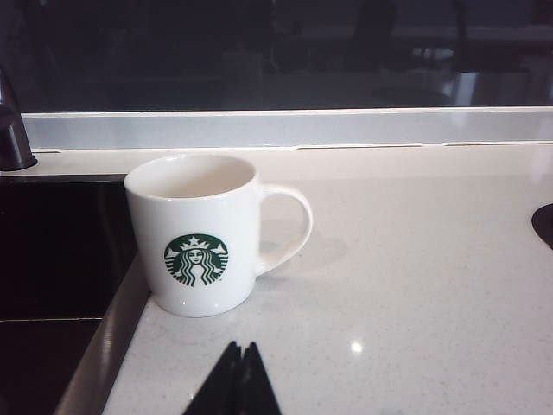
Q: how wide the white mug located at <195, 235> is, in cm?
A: 11.9 cm
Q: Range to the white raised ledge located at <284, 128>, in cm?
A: 58.1 cm
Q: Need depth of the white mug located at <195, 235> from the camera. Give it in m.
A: 0.238 m
